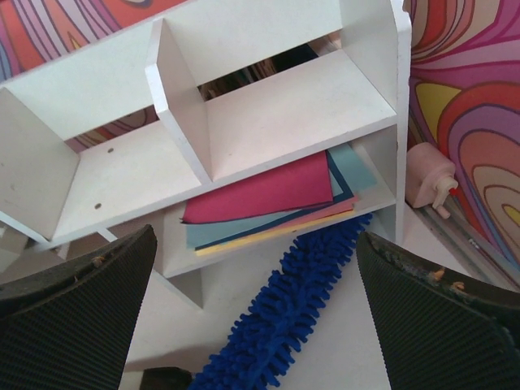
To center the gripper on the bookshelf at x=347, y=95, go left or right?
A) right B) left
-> A)
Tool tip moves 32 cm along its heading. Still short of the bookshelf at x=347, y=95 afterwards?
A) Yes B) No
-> B)
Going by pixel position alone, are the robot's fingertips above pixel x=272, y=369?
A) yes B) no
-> A)
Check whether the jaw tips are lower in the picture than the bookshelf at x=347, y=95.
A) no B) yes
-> B)
